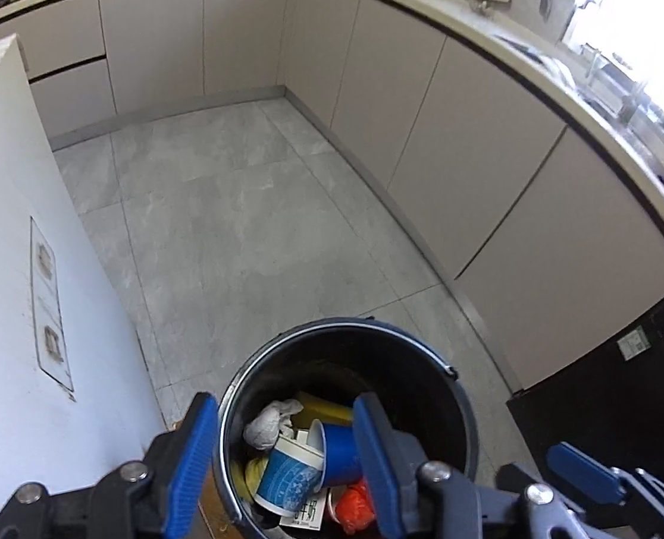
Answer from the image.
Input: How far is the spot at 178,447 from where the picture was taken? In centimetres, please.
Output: 7.9 centimetres
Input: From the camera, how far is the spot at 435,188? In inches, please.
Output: 45.1 inches
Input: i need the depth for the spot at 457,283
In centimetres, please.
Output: 120.0 centimetres
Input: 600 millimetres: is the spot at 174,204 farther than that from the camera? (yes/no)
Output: yes
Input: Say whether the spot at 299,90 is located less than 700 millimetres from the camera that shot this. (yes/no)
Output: no
